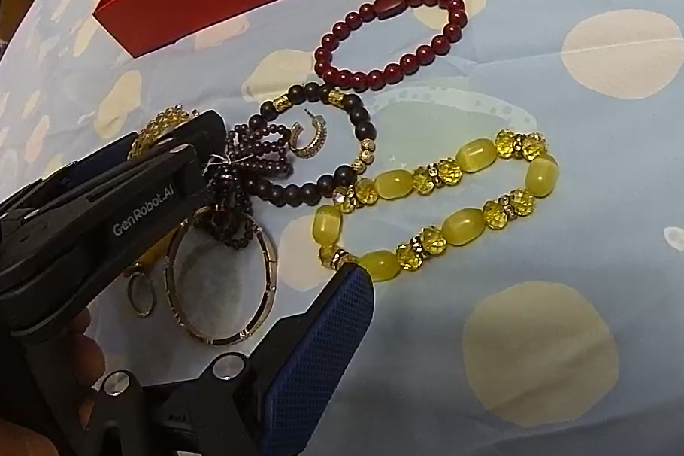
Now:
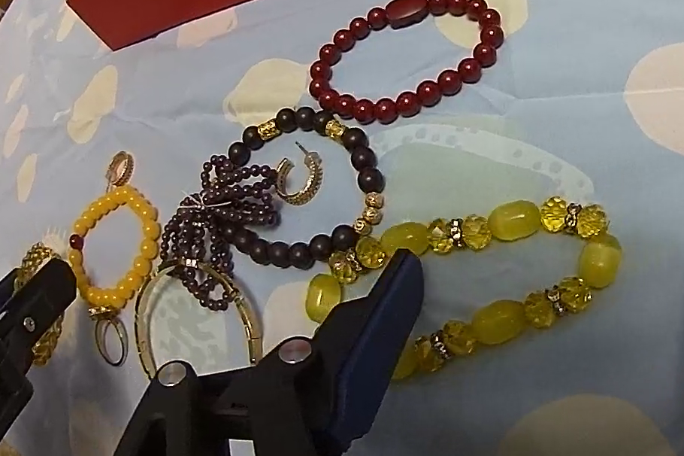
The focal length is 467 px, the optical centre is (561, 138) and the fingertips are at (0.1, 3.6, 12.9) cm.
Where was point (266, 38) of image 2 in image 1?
[273, 36]
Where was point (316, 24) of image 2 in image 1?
[315, 21]
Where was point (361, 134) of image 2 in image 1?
[357, 98]
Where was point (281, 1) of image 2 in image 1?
[282, 7]
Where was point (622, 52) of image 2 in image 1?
[560, 23]
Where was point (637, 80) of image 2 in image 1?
[571, 42]
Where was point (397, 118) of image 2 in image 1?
[384, 85]
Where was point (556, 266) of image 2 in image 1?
[508, 182]
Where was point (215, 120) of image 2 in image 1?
[234, 101]
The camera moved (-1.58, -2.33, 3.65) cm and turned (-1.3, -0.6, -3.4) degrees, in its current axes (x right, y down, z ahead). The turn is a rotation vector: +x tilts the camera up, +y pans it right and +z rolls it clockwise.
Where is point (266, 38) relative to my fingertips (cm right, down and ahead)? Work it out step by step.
In image 1: (273, 36)
Lens distortion: too large to triangulate
Estimated depth ≈ 16.4 cm
Right of the camera ≈ -12.4 cm
Down from the camera ≈ -4.2 cm
Offset = (right, down, depth) − fingertips = (-12.4, -4.2, 16.4) − (0.1, 3.6, 12.9) = (-12.5, -7.8, 3.5) cm
Between the fingers? no
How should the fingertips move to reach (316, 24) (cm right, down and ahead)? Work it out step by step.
In image 1: (315, 21)
Lens distortion: too large to triangulate
Estimated depth ≈ 16.5 cm
Right of the camera ≈ -9.8 cm
Down from the camera ≈ -4.6 cm
Offset = (right, down, depth) − fingertips = (-9.8, -4.6, 16.5) − (0.1, 3.6, 12.9) = (-9.9, -8.2, 3.6) cm
Between the fingers? no
